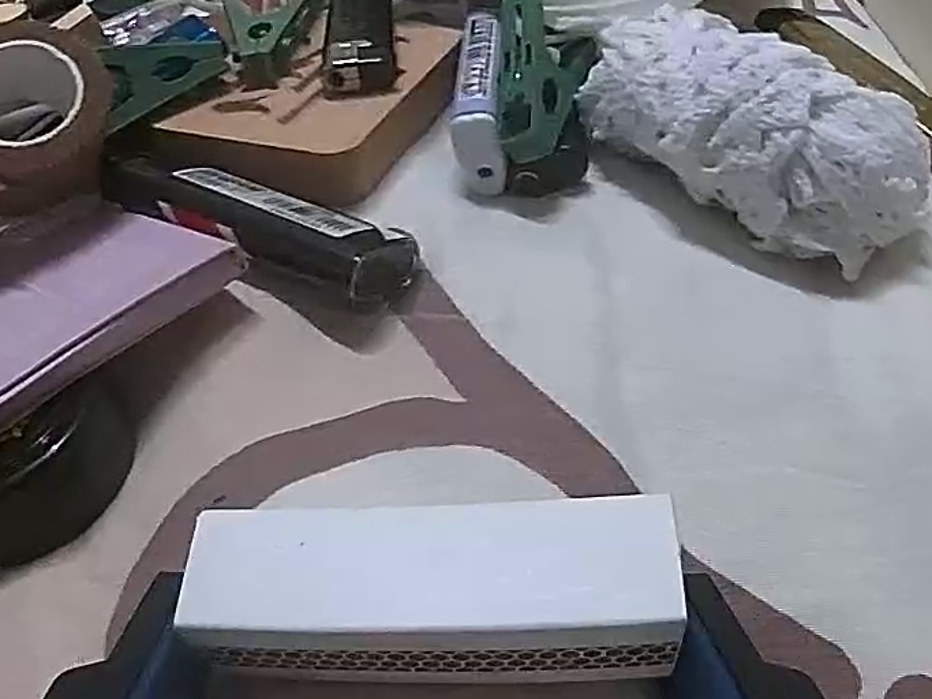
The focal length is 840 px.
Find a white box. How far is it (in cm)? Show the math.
Position in the image: (523, 589)
Opposite edges: (426, 506), (431, 678)
Span in the image = sqrt((431 - 426)^2 + (678 - 506)^2) = 172 px
True span ≈ 2.2 cm
Distance = focal length * true span / span in the image = 840 * 2.2 / 172 = 10.7 cm
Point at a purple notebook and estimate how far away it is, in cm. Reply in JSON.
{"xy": [60, 292], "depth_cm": 15.5}
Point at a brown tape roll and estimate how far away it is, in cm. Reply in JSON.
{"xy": [15, 96], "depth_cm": 16.3}
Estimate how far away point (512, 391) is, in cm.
14.9
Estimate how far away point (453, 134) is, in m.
0.185
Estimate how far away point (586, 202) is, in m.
0.186
